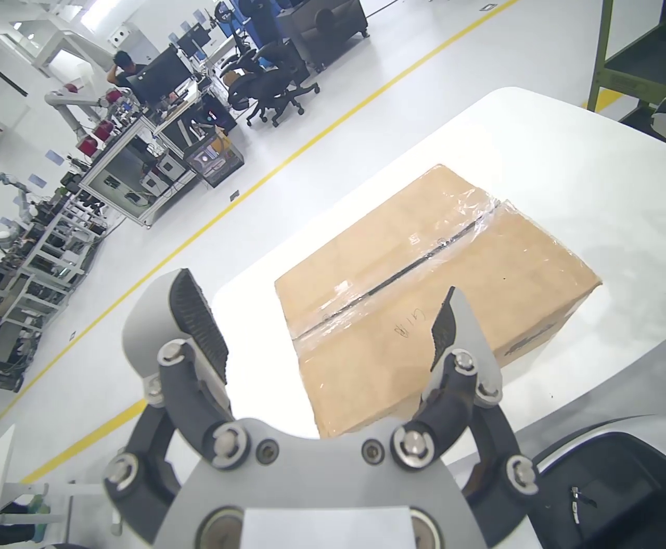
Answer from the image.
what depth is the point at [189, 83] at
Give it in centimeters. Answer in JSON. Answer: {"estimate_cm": 277.5}
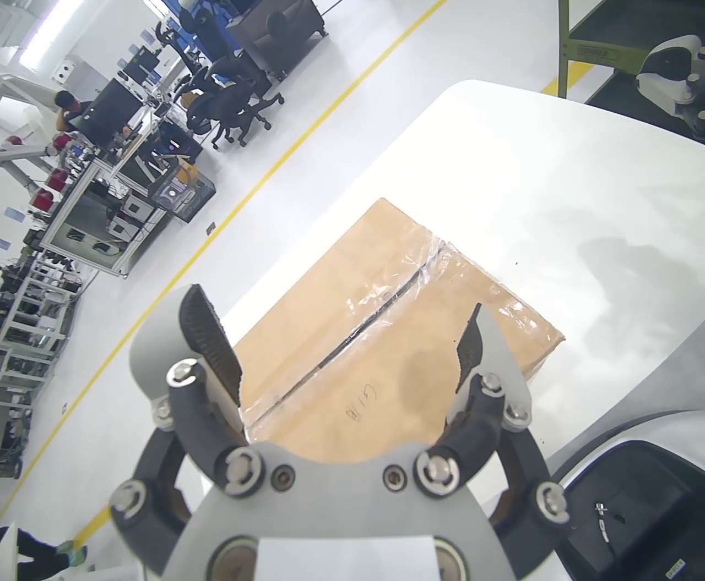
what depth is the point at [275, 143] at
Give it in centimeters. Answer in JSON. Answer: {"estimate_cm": 218.5}
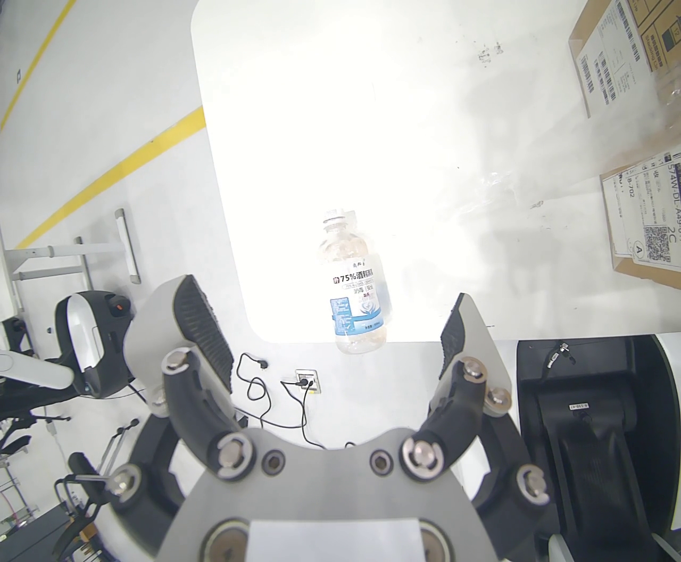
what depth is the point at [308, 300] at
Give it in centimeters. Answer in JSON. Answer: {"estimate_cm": 39.5}
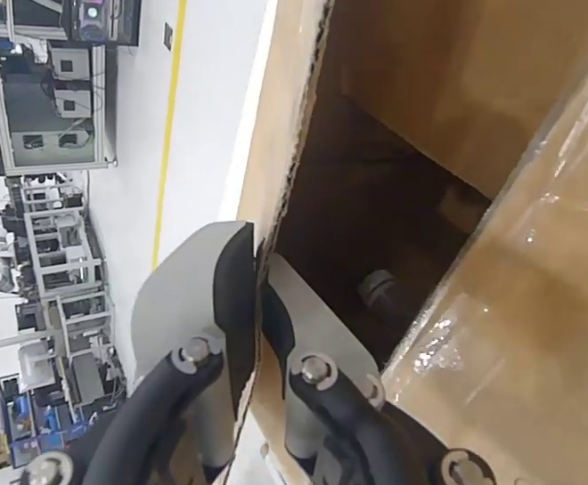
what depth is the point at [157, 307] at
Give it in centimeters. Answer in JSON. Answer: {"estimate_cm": 10.0}
